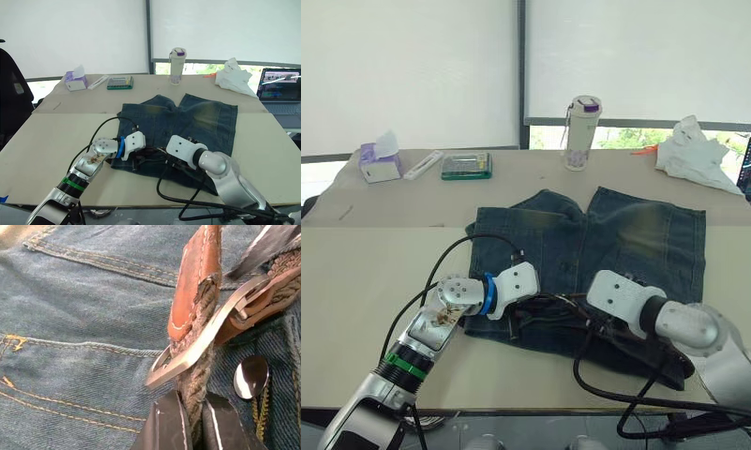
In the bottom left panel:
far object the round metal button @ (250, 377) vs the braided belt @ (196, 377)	the round metal button
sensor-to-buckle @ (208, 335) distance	9 centimeters
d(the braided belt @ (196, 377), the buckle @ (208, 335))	1 centimeter
